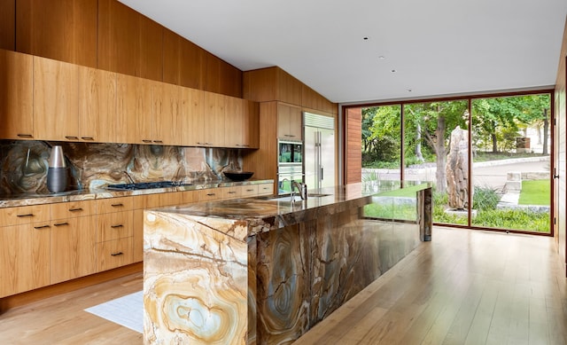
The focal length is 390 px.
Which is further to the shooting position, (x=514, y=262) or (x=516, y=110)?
(x=516, y=110)

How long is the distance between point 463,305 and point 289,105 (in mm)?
4117

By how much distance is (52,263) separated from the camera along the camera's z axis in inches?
132

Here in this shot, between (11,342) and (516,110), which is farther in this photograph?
(516,110)

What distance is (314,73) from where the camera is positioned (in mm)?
6270

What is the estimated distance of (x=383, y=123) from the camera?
7.55 metres

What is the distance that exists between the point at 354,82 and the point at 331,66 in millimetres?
738

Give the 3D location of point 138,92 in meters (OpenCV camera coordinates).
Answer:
(-1.61, -0.89, 4.39)

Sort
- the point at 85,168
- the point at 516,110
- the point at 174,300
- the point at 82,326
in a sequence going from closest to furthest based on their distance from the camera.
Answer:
the point at 174,300, the point at 82,326, the point at 85,168, the point at 516,110

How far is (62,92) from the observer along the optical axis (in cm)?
364

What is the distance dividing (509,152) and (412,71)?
2.21 meters

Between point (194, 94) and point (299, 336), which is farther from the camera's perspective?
point (194, 94)

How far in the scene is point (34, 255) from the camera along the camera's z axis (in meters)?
3.21

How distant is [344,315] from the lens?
300 centimetres

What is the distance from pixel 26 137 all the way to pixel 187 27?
2474 mm

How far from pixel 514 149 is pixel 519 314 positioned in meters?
4.11

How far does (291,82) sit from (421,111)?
245 cm

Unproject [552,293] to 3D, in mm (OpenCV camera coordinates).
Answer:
(2370, 1062, 3480)

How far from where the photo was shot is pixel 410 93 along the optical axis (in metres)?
6.76

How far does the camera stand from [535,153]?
6.19 m

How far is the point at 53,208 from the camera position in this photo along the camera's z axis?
11.0 ft

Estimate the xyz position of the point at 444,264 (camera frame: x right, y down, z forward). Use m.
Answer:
(1.79, 1.03, 4.39)

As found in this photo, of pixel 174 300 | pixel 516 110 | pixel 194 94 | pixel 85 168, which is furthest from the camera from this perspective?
pixel 516 110
